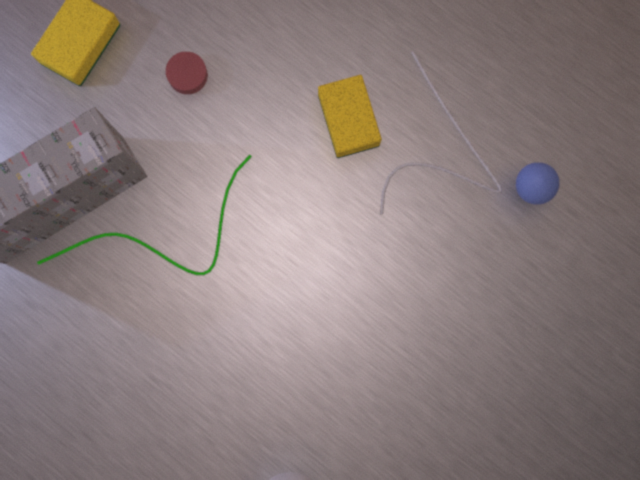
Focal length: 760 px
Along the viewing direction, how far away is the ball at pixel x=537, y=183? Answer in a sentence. From the lens, the ball at pixel x=537, y=183 is about 0.991 m away.
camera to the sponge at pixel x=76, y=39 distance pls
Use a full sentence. The distance from the camera to the sponge at pixel x=76, y=39 comes out to 1.032 m.
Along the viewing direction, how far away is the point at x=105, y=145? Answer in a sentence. By my estimate, the point at x=105, y=145 is 0.907 m from the camera.
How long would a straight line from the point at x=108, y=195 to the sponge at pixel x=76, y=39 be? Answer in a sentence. Taking depth into account, the point at x=108, y=195 and the sponge at pixel x=76, y=39 are 0.218 m apart.
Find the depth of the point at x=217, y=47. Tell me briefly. The point at x=217, y=47 sits 1.070 m from the camera.
